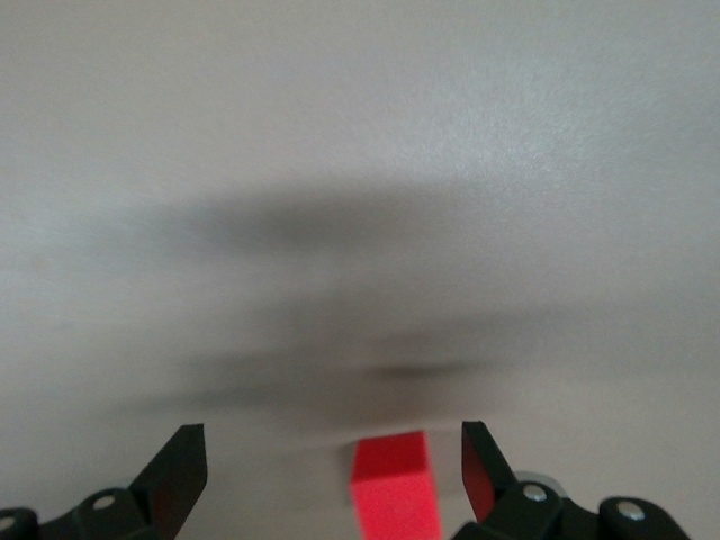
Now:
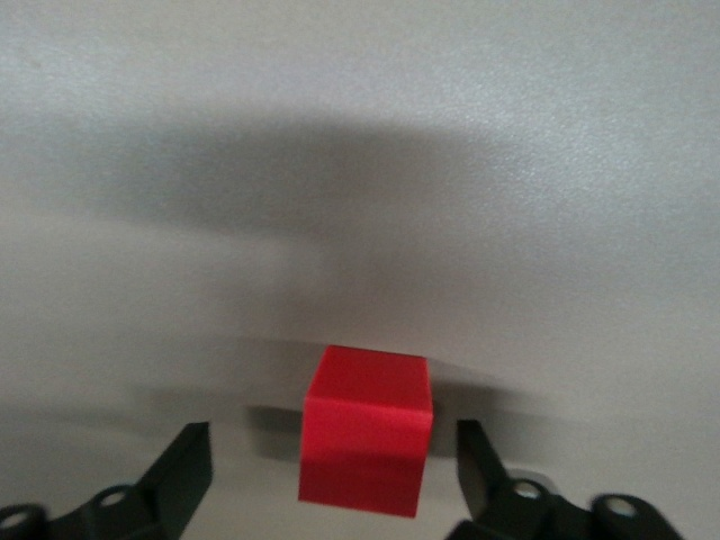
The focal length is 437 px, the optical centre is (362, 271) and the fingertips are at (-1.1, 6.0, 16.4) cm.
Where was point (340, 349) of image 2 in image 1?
[367, 441]
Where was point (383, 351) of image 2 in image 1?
[394, 434]
